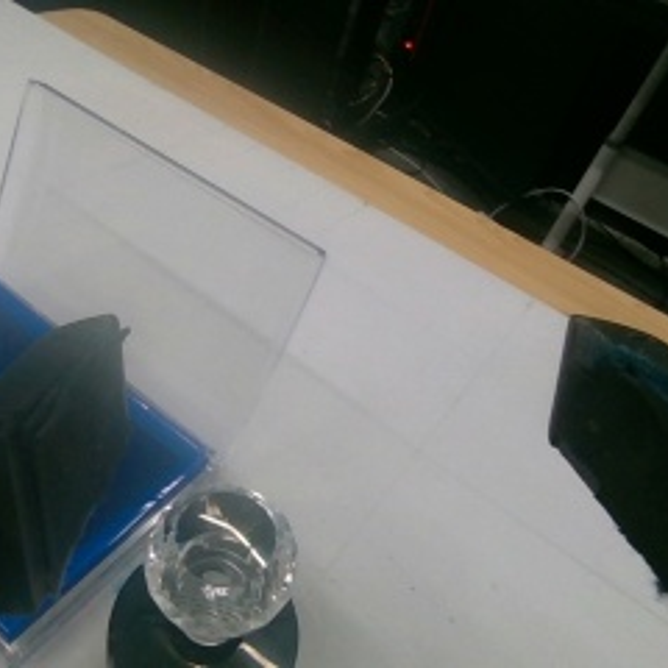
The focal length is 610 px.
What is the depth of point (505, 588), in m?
0.218
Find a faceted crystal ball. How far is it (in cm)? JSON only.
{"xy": [221, 563], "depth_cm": 13.4}
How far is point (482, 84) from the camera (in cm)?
173.5
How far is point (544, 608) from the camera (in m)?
0.216
